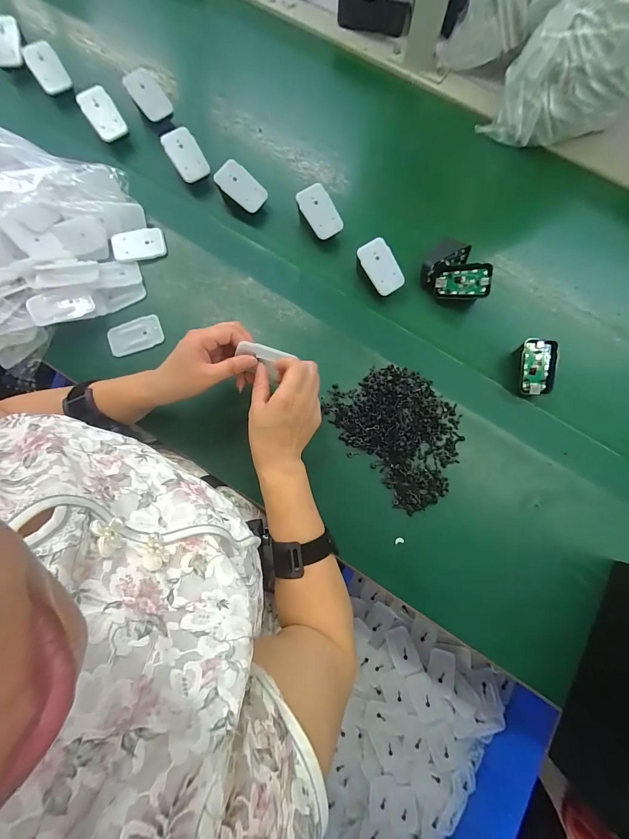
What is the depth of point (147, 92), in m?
0.499
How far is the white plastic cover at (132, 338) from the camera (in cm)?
45.3
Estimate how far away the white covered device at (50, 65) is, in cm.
50.3
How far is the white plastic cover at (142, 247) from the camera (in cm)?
47.0
